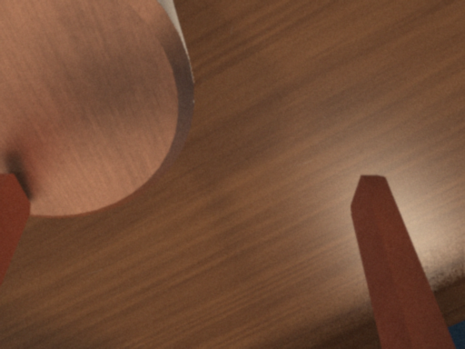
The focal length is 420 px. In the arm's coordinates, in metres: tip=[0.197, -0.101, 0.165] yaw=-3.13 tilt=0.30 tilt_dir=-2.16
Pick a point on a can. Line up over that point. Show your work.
Can: pixel (91, 100)
Where the gripper would land: (165, 36)
Gap right in the image ≈ -0.019 m
Gap up in the image ≈ 0.020 m, ignoring height (the point only appears below the landing spot because of the viewpoint)
Image right, in the arm's axes = (cos(yaw), sin(yaw)) = (cos(-3.13), sin(-3.13)) = (-1.000, -0.012)
Image up, in the arm's axes = (-sin(yaw), cos(yaw)) = (0.012, -1.000)
Move = gap right · image right + gap up · image up = -0.019 · (-1.000, -0.012) + 0.020 · (0.012, -1.000) = (0.019, -0.020) m
New position = tip + move = (0.197, -0.101) + (0.019, -0.020) = (0.216, -0.121) m
Distance to move = √(0.019² + (-0.020)²) = 0.028 m
Lined up to begin with (within 0.02 m)? 0.028 ≥ 0.02, so no
